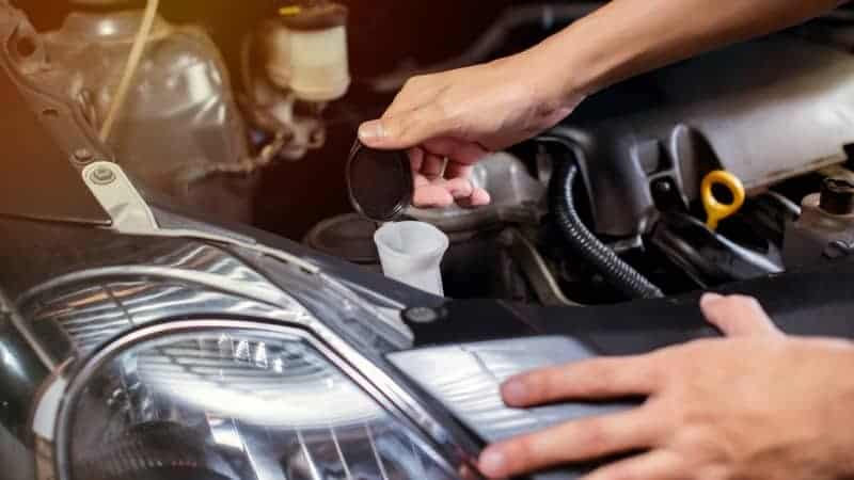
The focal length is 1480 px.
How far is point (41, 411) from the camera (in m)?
0.997
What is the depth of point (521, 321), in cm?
103.6
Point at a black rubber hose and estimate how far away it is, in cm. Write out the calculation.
Position in the image: (590, 240)
Edges: (552, 176), (637, 298)
Size in the image = sqrt((637 - 552)^2 + (298 - 176)^2) = 149 px
Real size: about 13.0 cm
Distance from the camera = focal length * real size / size in the image = 1480 * 13.0 / 149 = 129.1 cm
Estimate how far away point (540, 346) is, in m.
1.010
